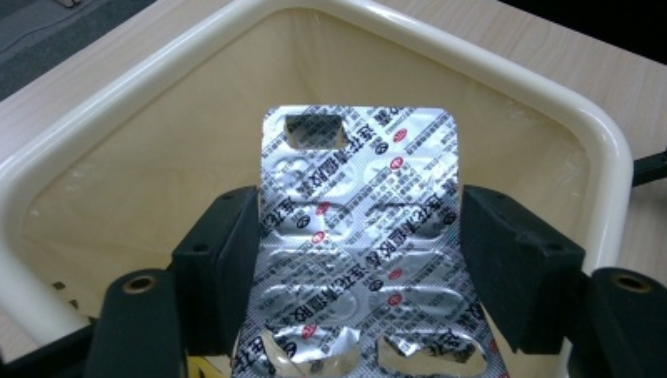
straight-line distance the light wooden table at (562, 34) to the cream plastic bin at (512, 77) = 32.6 centimetres
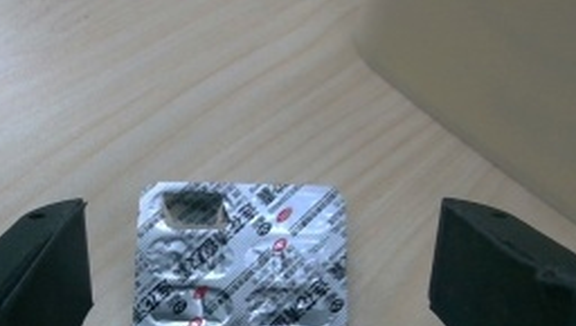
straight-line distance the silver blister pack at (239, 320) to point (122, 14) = 14.1 centimetres
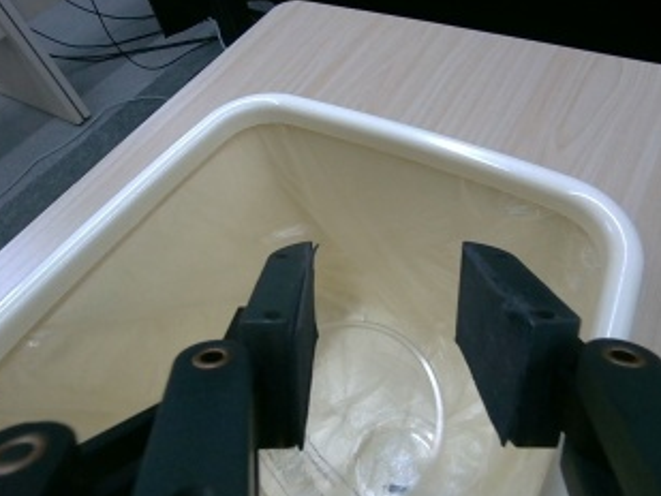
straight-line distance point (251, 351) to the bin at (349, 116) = 11.8 centimetres
